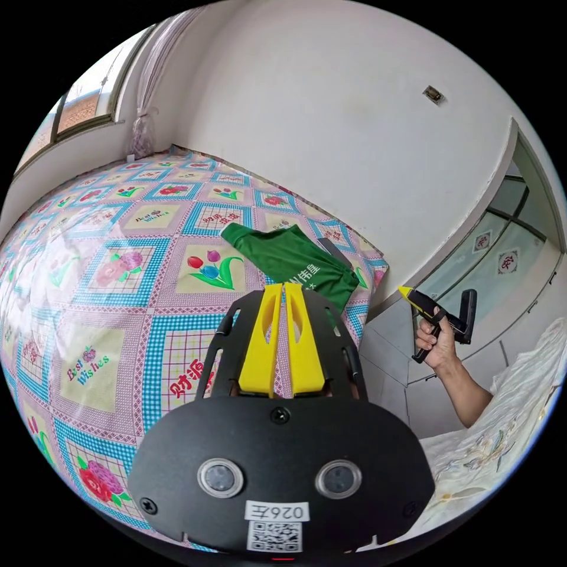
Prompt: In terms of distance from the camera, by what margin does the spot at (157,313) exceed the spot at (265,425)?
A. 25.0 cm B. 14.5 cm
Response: A

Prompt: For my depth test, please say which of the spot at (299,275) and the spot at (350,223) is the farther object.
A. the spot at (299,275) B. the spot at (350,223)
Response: B

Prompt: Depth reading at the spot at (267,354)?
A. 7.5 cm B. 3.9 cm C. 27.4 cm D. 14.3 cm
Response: A

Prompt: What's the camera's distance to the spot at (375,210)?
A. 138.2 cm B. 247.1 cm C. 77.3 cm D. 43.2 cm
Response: C

